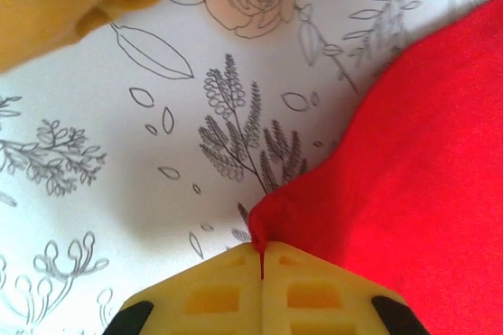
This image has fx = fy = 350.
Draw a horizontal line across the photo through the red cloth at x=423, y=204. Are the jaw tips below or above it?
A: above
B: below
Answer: B
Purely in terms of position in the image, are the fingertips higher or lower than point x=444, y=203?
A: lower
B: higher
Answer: A
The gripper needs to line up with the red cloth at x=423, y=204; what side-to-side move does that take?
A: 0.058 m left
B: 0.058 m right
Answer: B
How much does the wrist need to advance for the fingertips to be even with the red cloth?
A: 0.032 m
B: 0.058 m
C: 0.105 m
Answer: A
